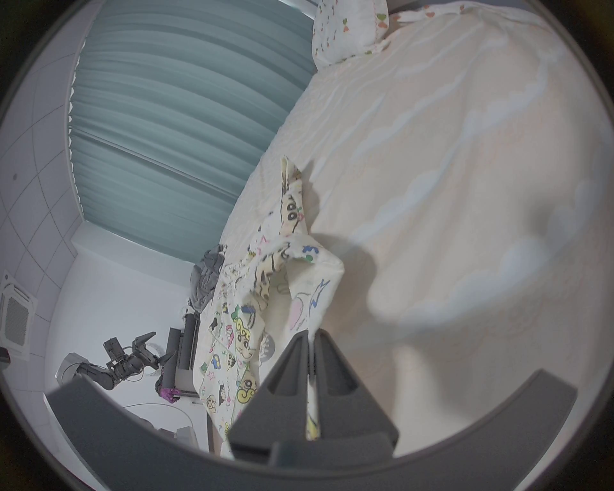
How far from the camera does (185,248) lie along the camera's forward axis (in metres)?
2.203

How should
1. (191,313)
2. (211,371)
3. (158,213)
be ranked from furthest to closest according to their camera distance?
(191,313), (158,213), (211,371)

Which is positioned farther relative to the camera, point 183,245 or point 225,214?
point 183,245

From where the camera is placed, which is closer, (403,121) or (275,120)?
(403,121)

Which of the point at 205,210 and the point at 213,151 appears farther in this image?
the point at 205,210

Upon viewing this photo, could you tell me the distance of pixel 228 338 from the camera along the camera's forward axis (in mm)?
303

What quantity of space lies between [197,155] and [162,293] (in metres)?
2.309

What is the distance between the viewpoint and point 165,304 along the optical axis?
2.091m

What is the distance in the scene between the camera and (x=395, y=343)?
0.242 feet

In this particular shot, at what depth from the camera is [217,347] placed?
35.8cm

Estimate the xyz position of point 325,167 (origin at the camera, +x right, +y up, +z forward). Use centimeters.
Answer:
(2.5, 10.4, 20.8)

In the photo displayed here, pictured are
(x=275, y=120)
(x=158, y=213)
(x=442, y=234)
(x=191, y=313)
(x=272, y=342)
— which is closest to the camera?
(x=442, y=234)

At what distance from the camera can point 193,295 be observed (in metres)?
0.767

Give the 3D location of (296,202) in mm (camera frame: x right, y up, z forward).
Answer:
(-12, 50, 193)

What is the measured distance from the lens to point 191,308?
2.099m

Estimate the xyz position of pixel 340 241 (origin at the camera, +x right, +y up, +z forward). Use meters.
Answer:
(0.028, 0.003, 0.137)

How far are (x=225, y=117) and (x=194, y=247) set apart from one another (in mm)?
1876

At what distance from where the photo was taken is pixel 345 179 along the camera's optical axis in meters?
0.155

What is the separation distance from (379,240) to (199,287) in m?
0.945

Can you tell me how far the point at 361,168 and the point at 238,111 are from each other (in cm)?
144.8

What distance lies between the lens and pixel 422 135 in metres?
0.097

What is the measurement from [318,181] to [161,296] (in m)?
3.185

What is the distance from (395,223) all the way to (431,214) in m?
0.024
